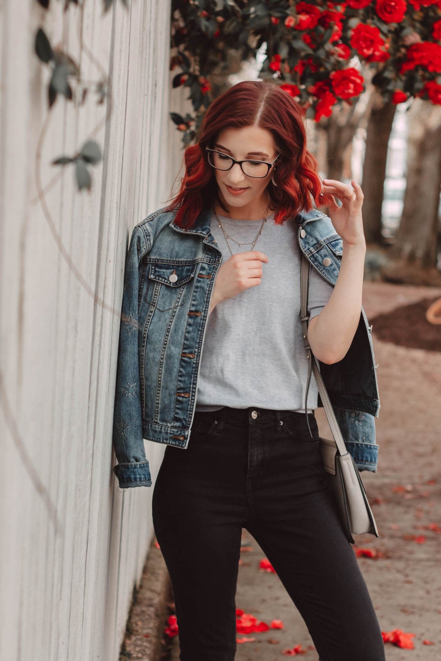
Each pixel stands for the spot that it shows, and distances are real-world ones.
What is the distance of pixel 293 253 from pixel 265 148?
29cm

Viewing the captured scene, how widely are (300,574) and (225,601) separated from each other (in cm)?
20

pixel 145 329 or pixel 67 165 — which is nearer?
pixel 67 165

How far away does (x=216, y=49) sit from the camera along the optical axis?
12.4ft

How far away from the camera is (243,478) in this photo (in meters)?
2.16

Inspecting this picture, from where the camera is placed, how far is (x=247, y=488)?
7.09ft

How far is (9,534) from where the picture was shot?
1.25 meters

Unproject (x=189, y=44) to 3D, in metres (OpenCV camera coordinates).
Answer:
(-0.13, -1.22, 3.74)

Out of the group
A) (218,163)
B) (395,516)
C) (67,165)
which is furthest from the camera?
(395,516)

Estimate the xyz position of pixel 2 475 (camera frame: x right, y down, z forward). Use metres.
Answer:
(-0.30, 0.20, 1.19)

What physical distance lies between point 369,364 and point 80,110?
1.16m

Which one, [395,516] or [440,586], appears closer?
[440,586]

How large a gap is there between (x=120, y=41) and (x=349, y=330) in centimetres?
87

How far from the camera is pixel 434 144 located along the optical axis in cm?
1540

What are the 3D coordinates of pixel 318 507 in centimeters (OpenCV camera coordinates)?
(25, 45, 222)

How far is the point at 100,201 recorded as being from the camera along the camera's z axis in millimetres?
1857

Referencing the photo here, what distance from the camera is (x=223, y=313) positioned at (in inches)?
87.8

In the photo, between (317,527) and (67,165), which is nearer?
(67,165)

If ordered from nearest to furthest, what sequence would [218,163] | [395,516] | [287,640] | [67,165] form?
[67,165], [218,163], [287,640], [395,516]

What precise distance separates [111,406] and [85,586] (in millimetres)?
444

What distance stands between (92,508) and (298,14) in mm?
2378

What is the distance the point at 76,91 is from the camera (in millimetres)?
1364

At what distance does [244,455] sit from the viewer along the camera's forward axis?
215 centimetres
